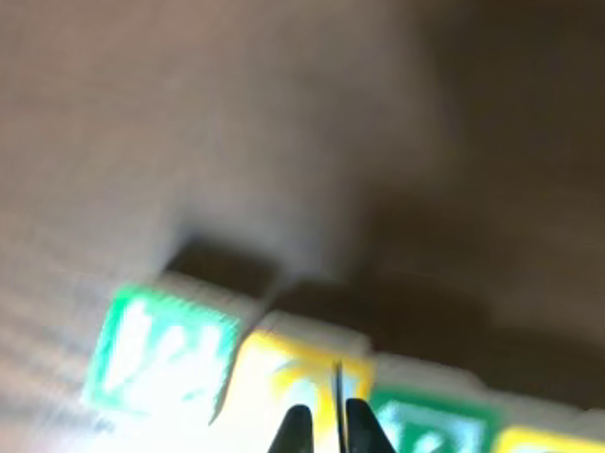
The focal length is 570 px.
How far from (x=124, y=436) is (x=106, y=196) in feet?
0.22

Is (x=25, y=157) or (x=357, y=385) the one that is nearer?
(x=357, y=385)

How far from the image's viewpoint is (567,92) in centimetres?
15.4

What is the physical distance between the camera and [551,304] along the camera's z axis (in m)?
0.15

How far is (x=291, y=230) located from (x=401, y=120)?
0.04m

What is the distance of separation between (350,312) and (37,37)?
0.12 meters

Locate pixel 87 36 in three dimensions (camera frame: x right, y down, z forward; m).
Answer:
(-0.061, -0.054, 0.165)

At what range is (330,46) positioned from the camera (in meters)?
0.16

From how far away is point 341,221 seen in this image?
0.16 meters

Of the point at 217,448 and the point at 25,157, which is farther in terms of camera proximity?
the point at 25,157

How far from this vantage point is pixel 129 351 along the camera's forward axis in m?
0.13

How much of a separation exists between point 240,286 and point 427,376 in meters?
0.06

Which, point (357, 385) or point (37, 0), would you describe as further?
point (37, 0)

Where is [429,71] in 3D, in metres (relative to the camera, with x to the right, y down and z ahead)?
(0.035, -0.042, 0.157)

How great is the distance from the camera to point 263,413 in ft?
0.42

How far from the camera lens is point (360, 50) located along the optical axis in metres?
0.16

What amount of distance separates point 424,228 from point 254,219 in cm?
4.7

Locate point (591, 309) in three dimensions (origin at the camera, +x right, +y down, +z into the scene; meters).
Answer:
(0.078, 0.022, 0.152)

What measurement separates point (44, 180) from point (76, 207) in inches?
0.47

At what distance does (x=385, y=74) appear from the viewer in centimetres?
15.8

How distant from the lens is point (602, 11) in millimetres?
153
